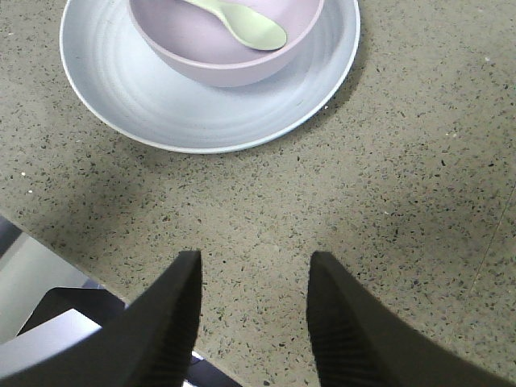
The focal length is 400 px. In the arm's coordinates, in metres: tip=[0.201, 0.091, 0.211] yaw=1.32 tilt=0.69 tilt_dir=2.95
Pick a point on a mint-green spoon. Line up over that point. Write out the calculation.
Mint-green spoon: at (259, 32)
Going straight down, the gripper lands at: (264, 299)
Offset right in the picture ≈ -0.006 m
Offset up in the picture ≈ 0.204 m
Picture right, in the arm's axes = (cos(yaw), sin(yaw)) = (cos(1.32), sin(1.32)) = (0.248, 0.969)
Picture up, in the arm's axes = (-sin(yaw), cos(yaw)) = (-0.969, 0.248)
Move = offset right × picture right + offset up × picture up = -0.006 × (0.248, 0.969) + 0.204 × (-0.969, 0.248) = (-0.199, 0.045) m
Goal = tip + move = (0.201, 0.091) + (-0.199, 0.045) = (0.002, 0.136) m
Length of the move = √((-0.199)² + 0.045²) = 0.204 m
Lined up to begin with (within 0.02 m)? 0.204 ≥ 0.02, so no
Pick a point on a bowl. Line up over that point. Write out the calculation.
Bowl: at (187, 36)
Going straight down, the gripper lands at: (264, 299)
Offset right in the picture ≈ -0.063 m
Offset up in the picture ≈ 0.200 m
Picture right, in the arm's axes = (cos(yaw), sin(yaw)) = (cos(1.32), sin(1.32)) = (0.248, 0.969)
Picture up, in the arm's axes = (-sin(yaw), cos(yaw)) = (-0.969, 0.248)
Move = offset right × picture right + offset up × picture up = -0.063 × (0.248, 0.969) + 0.200 × (-0.969, 0.248) = (-0.209, -0.011) m
Goal = tip + move = (0.201, 0.091) + (-0.209, -0.011) = (-0.008, 0.080) m
Length of the move = √((-0.209)² + (-0.011)²) = 0.209 m
Lined up to begin with (within 0.02 m)? 0.209 ≥ 0.02, so no
